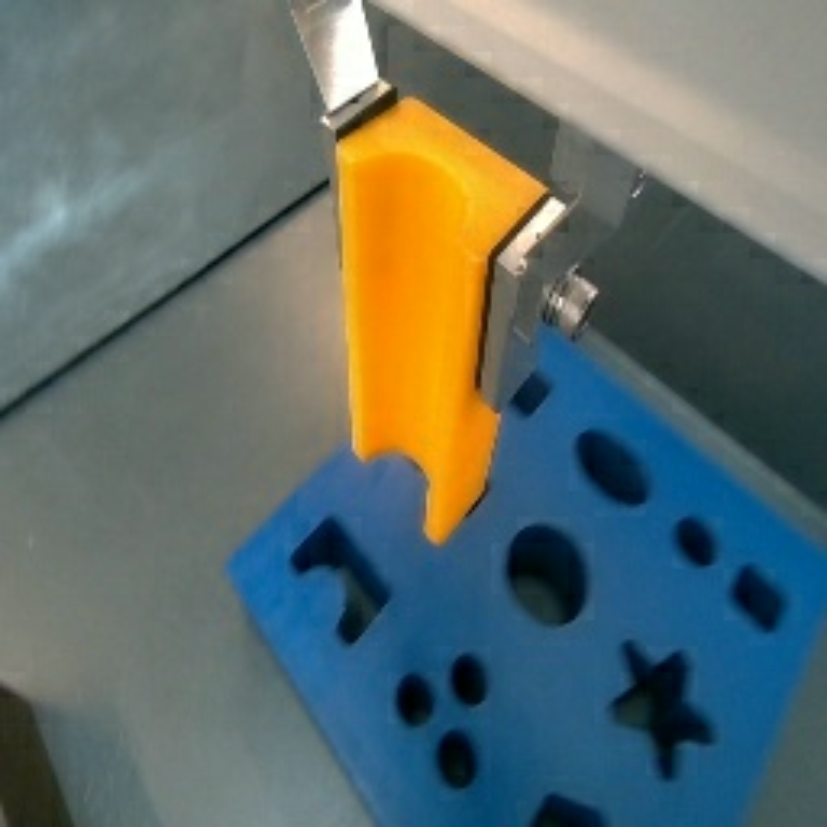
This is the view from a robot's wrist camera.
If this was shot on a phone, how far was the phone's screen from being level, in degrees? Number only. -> 37
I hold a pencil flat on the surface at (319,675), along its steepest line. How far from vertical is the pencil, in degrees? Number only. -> 90
